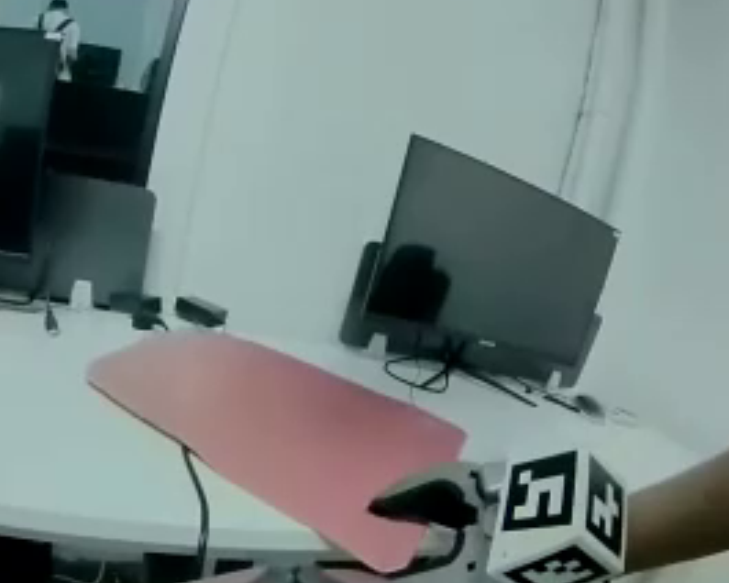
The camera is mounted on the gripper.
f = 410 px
### Which is at less depth: the point at (334, 114) or the mat @ (259, 427)?
the mat @ (259, 427)

### Guess how far the point at (636, 130) is from the lens. In cm, please. No need to be exact. Don't use digits.
one hundred twenty-four centimetres

### Please report how much more distance separates the camera from the point at (625, 353) than from the point at (408, 53). In cm, please. No need to be exact. Don't use digits.
thirty-one centimetres

### Along the viewing direction, how far away is the point at (141, 345) in cm? No need to be exact. Don't use digits.
fifty-four centimetres

### The point at (617, 573) — depth in cm? No need to be exact. Don't use digits.
twenty-one centimetres

### Camera-to-point at (125, 273) range in cm? No need to be exact. Don't use digits.
seventy-three centimetres

### Calculate the distance from the mat @ (259, 427) to the point at (408, 53). In cm, please. No need to be exact. Don't use digits.
ninety-four centimetres

